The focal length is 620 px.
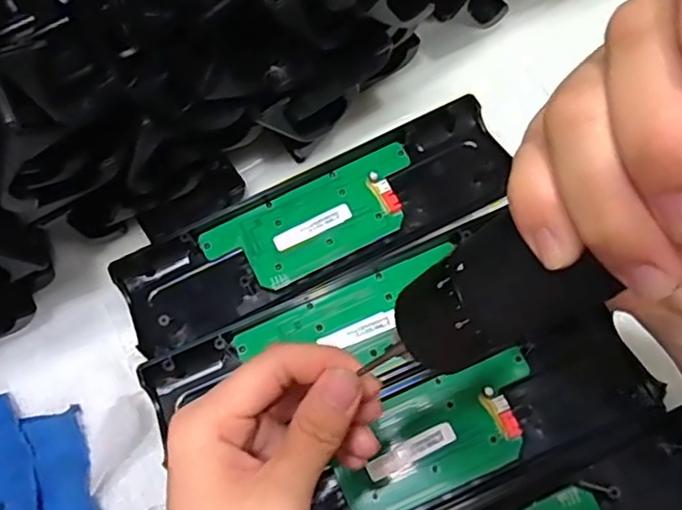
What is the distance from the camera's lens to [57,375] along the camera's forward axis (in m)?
0.363

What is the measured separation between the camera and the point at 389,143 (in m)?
0.393

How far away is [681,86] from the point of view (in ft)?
0.383

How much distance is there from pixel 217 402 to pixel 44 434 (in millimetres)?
174

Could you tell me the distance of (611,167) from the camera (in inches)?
5.10

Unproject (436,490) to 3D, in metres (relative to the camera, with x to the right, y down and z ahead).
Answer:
(0.049, 0.121, 0.320)

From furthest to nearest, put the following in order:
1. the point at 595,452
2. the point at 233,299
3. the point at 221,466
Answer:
the point at 233,299 > the point at 595,452 > the point at 221,466

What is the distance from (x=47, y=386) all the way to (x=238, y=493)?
7.40 inches

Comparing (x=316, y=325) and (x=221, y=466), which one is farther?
(x=316, y=325)

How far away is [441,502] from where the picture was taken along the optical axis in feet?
1.048

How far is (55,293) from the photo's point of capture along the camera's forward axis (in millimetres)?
381

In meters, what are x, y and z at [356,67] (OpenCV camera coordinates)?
(0.009, -0.105, 0.346)

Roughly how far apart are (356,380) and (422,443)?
0.363ft

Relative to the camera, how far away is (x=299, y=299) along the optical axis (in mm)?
367

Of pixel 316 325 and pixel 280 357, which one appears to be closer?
pixel 280 357

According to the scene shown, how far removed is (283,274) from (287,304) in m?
0.018

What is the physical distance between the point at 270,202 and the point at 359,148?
6.7 cm

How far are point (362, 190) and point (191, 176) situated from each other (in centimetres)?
10.7

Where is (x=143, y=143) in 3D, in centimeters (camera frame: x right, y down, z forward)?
(-10.6, -6.0, 33.2)

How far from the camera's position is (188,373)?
358 mm

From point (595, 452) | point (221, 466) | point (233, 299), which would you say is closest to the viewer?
point (221, 466)

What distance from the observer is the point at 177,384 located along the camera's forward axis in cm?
35.5

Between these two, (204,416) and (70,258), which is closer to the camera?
(204,416)
